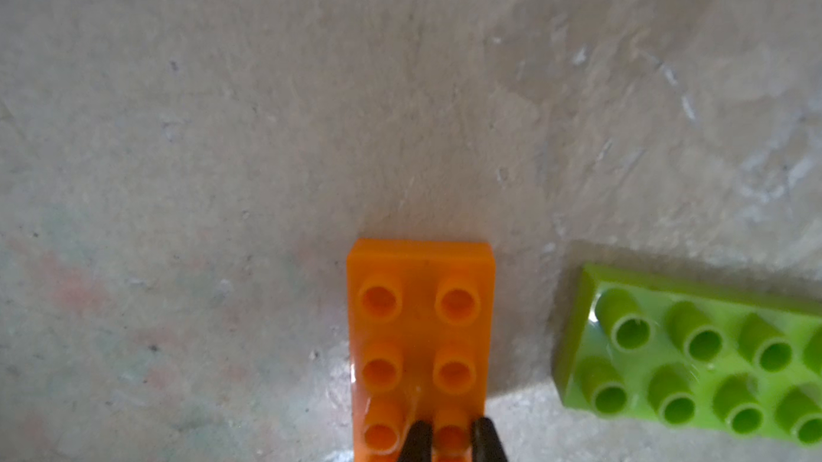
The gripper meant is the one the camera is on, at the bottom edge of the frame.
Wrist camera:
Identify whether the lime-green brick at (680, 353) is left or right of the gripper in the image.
right
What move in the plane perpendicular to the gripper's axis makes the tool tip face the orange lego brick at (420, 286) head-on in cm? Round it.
left by 1 centimetre and up by 4 centimetres
